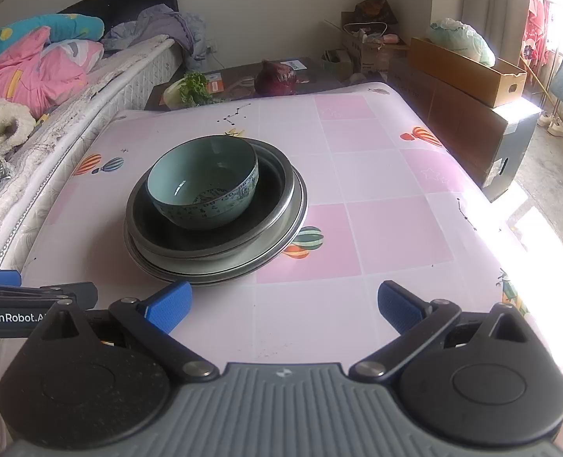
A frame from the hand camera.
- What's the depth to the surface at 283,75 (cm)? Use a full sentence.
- Relative to the camera, the surface at 283,75 sits at a depth of 59.6 centimeters.
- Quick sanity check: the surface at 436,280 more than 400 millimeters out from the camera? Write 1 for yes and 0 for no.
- 0
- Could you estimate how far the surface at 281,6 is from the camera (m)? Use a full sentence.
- From the viewpoint of this photo, the surface at 281,6 is 1.432 meters away.
